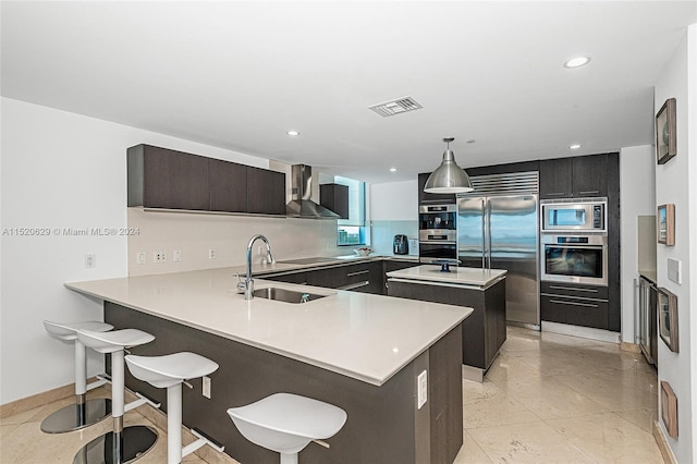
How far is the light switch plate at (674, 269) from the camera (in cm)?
181.6
